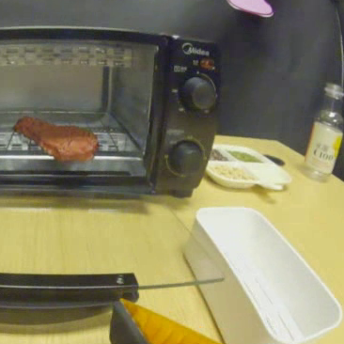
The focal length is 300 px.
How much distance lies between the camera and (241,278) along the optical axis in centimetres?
17.9

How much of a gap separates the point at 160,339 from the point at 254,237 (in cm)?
17.7

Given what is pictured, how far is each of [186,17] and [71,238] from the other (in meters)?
0.677

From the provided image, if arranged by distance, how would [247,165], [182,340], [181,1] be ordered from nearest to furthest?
[182,340] → [247,165] → [181,1]

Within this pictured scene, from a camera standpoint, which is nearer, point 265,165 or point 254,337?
point 254,337

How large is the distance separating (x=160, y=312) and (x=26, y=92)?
42.2 cm

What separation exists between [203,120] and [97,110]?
0.245 metres

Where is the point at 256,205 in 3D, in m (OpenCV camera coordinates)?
(0.116, 0.047, 0.392)

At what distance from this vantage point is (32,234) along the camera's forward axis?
0.240m

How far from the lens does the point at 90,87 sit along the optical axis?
0.476 meters

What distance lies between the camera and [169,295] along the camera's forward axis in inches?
8.38

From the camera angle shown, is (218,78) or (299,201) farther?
(299,201)

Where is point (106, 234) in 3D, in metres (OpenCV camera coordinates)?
(-0.058, 0.065, 0.267)

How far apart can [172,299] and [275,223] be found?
0.197m

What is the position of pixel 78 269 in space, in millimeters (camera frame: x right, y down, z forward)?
(-68, 86, 213)

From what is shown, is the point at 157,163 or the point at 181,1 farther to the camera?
the point at 181,1

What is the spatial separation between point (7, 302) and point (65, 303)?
32mm

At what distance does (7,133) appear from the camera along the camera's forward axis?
354 millimetres

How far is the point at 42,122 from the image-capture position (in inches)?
13.15

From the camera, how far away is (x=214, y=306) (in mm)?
199

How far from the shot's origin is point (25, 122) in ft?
1.074

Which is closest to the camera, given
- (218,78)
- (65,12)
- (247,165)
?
(218,78)

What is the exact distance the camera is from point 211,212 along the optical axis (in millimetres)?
254
